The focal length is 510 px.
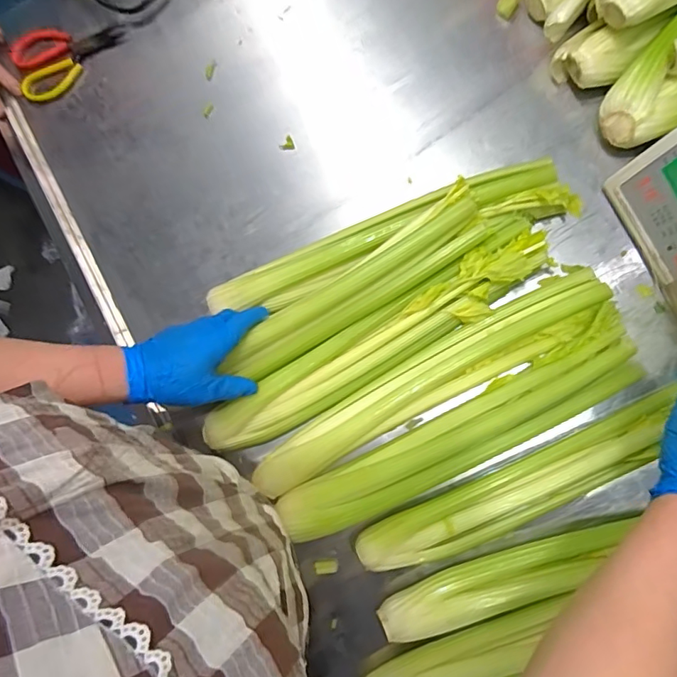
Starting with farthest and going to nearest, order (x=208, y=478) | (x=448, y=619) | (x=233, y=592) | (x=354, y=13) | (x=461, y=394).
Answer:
1. (x=354, y=13)
2. (x=461, y=394)
3. (x=448, y=619)
4. (x=208, y=478)
5. (x=233, y=592)

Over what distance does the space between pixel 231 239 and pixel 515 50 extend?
41.7cm

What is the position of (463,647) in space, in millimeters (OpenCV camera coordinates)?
(133, 326, 511)

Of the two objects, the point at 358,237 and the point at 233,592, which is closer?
the point at 233,592

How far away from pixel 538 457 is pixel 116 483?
1.331 feet

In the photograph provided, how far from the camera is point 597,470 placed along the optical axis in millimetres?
502

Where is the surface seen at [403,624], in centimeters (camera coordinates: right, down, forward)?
(6.8, 29.7, 50.7)

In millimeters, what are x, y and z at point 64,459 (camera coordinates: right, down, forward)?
(-145, 66, 281)

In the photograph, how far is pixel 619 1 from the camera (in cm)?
49.6

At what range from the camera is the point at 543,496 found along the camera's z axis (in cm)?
51.2

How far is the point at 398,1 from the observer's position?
0.65 meters

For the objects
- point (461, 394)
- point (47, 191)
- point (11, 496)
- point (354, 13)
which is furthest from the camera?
point (47, 191)

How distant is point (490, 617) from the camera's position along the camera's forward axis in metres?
0.51

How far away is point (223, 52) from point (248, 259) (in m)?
0.28

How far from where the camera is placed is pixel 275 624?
0.28 meters

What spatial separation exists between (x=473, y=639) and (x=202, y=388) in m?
0.38

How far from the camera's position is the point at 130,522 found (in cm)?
28.3

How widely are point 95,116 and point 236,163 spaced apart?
0.21 metres

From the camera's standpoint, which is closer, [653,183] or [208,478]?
[208,478]

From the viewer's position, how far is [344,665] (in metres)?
0.58

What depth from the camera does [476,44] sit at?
63.2 cm

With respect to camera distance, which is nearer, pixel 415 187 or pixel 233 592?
pixel 233 592

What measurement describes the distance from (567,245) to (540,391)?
0.18 metres
